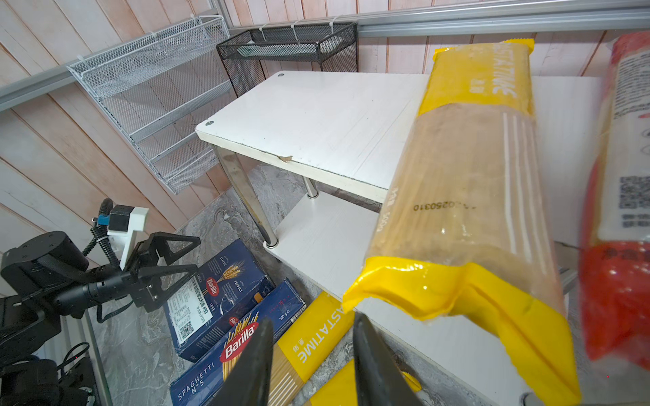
- How far must I push the gripper forward so the fingertips line up with the Barilla box at (231, 285)? Answer in a sentence.
- Looking down the gripper's axis, the fingertips are behind the Barilla box at (231, 285) by 28.5 centimetres.
- The gripper needs to line up with the Barilla box at (231, 285); what side-to-side move does that take? Answer in a sentence.
- The TCP must translate sideways to align with the Barilla box at (231, 285), by 17.0 centimetres left.
